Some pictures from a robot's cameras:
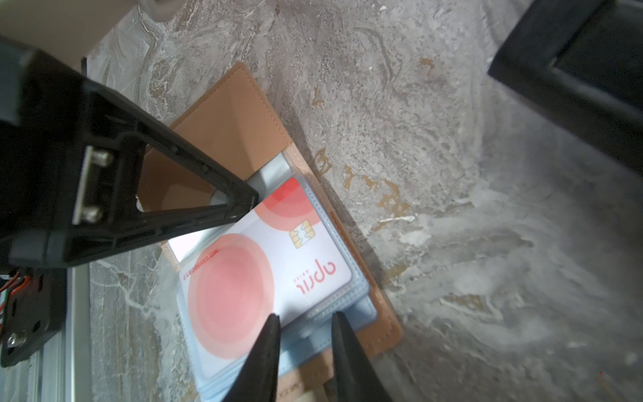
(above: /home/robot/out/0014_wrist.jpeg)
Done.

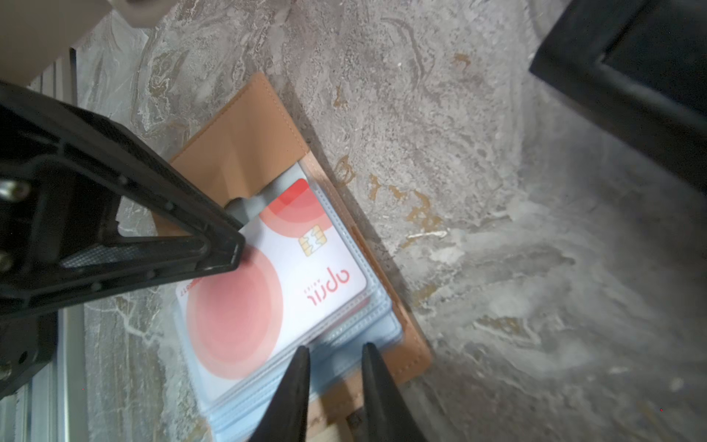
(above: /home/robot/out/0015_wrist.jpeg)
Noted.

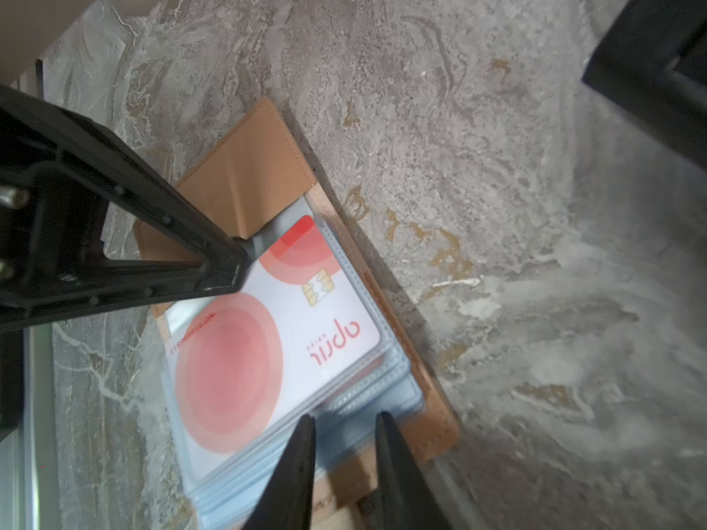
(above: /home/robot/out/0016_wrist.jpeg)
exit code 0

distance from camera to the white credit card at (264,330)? 109 mm
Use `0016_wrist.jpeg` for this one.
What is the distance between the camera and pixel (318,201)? 126 mm
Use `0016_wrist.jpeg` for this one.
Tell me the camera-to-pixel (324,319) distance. 101 mm
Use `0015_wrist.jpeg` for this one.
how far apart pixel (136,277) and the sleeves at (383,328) 94 mm
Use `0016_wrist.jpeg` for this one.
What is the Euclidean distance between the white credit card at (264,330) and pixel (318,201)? 54 mm
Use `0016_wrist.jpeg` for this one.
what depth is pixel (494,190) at 104 mm
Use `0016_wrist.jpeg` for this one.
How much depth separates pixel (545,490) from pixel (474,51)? 37 mm
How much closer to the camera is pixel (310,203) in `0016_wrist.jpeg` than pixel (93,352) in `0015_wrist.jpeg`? 38 mm
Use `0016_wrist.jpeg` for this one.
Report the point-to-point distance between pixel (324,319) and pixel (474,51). 116 mm
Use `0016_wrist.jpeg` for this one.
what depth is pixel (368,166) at 125 mm
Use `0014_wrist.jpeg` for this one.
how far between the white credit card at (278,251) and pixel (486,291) 85 mm
